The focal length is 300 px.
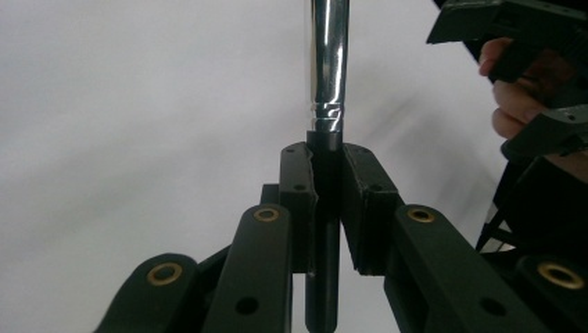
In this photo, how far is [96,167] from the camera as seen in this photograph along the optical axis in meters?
0.145

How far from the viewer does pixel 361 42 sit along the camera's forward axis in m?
0.303

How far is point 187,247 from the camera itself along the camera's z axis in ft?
0.511

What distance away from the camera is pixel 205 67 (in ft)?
0.648

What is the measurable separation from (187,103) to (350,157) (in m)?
0.129

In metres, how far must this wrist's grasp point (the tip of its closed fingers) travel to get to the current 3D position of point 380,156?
0.166

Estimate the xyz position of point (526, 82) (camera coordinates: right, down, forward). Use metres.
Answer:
(0.172, -0.062, 0.221)

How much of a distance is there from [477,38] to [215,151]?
18.0cm

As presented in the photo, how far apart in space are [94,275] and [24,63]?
107 mm

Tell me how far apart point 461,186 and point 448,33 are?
0.182 m

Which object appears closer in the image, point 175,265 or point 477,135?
point 175,265

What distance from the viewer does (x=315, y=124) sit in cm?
8.6

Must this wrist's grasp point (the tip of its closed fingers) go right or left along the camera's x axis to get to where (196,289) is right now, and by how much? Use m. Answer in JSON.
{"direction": "left", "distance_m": 0.029}

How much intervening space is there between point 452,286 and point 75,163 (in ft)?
0.525

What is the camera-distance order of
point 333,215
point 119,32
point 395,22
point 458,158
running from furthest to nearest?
point 395,22, point 458,158, point 119,32, point 333,215

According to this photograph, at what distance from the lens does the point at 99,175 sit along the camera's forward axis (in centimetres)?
14.4

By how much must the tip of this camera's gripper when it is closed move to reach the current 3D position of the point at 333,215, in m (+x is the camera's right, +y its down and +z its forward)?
(0.002, 0.013, -0.018)

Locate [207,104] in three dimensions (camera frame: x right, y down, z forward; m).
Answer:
(-0.055, -0.039, 0.189)

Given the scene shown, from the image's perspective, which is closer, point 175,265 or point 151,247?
point 175,265

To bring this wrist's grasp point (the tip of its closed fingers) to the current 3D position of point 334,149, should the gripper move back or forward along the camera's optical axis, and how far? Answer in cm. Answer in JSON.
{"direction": "back", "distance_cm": 2.4}

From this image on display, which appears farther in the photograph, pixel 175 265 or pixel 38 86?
pixel 38 86

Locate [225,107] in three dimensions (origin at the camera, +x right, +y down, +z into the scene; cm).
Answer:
(-4.5, -3.8, 19.5)

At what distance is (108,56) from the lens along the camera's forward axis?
166 mm

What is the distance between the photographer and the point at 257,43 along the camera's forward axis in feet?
0.749

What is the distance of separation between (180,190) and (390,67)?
0.253 m

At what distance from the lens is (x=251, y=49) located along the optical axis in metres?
0.224

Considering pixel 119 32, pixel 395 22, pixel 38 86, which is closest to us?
pixel 38 86
